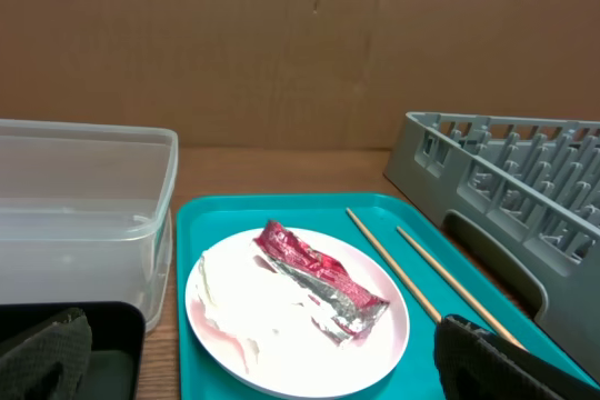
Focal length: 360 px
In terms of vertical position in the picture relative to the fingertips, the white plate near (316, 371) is further down.
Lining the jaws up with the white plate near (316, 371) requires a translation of 3.8 centimetres right and 15.5 centimetres down.
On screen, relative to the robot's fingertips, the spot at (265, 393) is lower.
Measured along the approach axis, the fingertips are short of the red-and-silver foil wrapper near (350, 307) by 15.0 centimetres.
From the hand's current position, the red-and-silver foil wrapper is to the right.
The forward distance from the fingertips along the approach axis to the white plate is 11.0 centimetres.
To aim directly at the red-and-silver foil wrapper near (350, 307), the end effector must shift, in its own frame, down.
